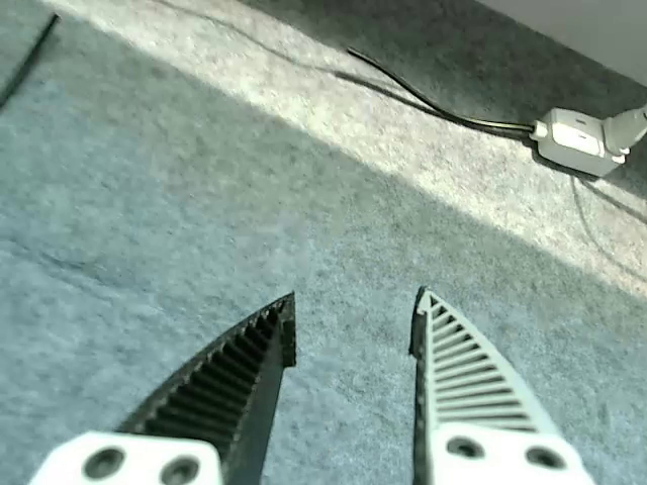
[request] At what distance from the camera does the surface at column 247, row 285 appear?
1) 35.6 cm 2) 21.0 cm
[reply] 2) 21.0 cm
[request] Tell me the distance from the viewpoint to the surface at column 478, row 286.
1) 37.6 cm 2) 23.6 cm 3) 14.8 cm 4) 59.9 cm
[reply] 2) 23.6 cm
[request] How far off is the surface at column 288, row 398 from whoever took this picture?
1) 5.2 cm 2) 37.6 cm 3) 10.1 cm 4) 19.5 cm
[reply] 4) 19.5 cm
